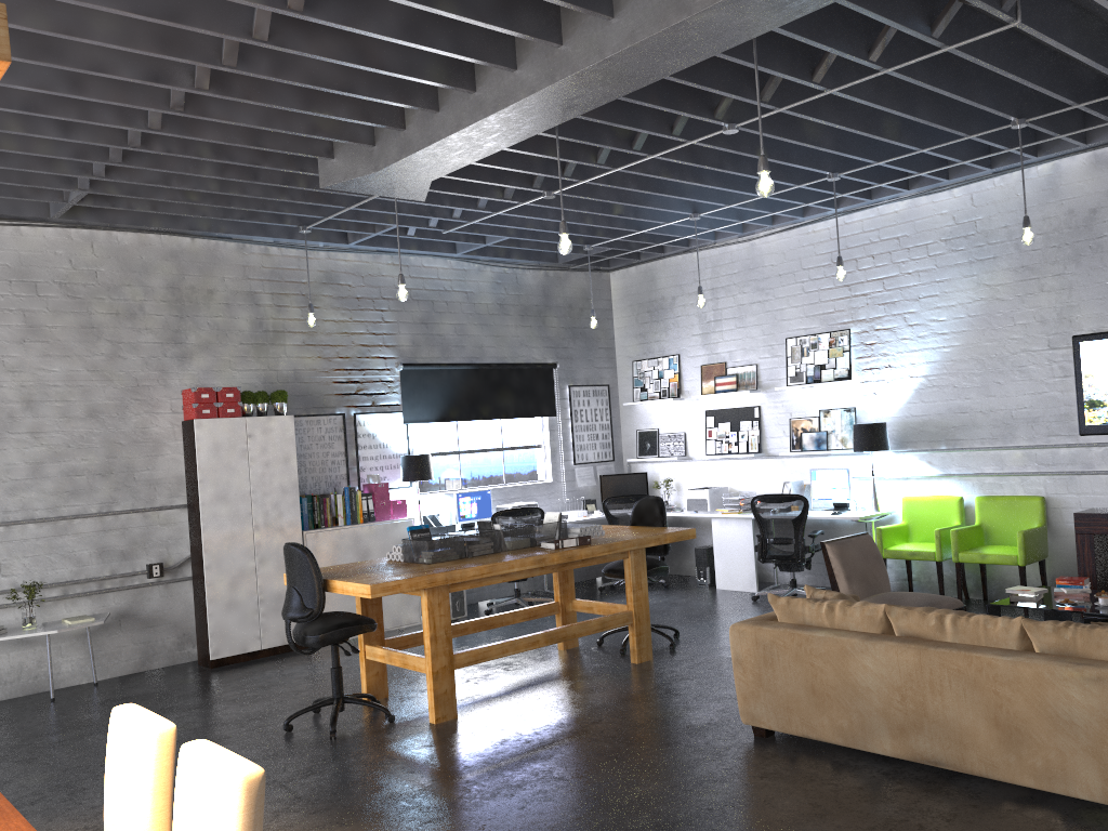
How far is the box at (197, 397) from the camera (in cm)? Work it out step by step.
Edges: (181, 395), (217, 394)
Physical size ≈ 29.4 cm
Size in the image = √((217 - 181)² + (395 - 394)²) = 36 px
Focal length ≈ 960 px
Depth = focal length × physical size / size in the image = 960 × 29.4 / 36 = 784.0 cm
